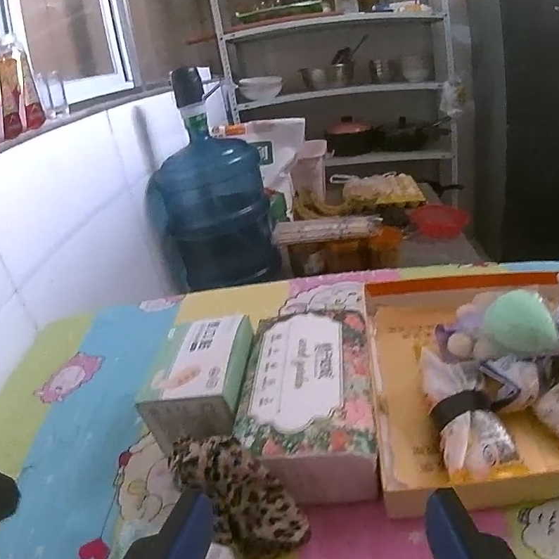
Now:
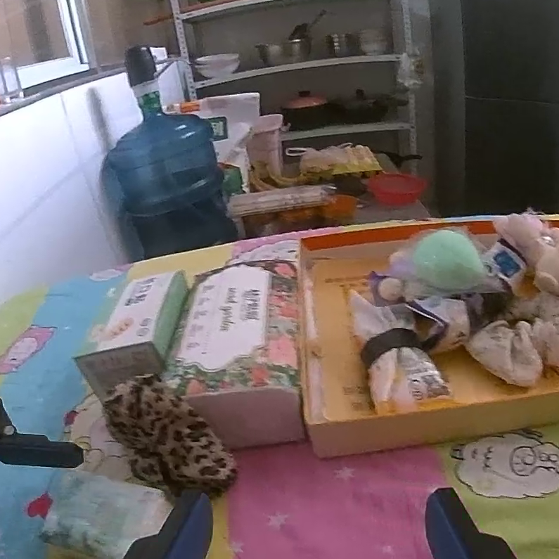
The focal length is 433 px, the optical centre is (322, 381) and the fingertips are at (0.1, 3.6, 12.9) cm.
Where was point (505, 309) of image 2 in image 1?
out of view
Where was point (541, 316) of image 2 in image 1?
out of view
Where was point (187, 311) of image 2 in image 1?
[255, 361]
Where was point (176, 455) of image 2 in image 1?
[249, 516]
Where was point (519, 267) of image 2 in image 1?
out of view
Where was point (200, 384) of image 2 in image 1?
[276, 445]
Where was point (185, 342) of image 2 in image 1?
[256, 396]
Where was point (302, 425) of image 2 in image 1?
[377, 489]
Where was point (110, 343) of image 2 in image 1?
[175, 392]
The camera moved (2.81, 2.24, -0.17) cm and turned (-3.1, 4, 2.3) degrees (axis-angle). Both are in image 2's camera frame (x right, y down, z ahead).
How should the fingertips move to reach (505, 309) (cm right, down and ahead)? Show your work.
Same point in image 1: out of view, so can't triangulate
Depth by eye ≈ 30.1 cm
Right of the camera ≈ 13.7 cm
Down from the camera ≈ -5.4 cm
Offset = (right, down, depth) − fingertips = (13.7, -5.4, 30.1) − (0.1, 3.6, 12.9) = (13.6, -9.0, 17.2) cm
Between the fingers? no
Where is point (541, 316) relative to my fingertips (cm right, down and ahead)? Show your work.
Same point in image 1: out of view, so can't triangulate
Depth by eye ≈ 28.6 cm
Right of the camera ≈ 16.1 cm
Down from the camera ≈ -4.7 cm
Offset = (right, down, depth) − fingertips = (16.1, -4.7, 28.6) − (0.1, 3.6, 12.9) = (16.0, -8.3, 15.7) cm
Between the fingers? no
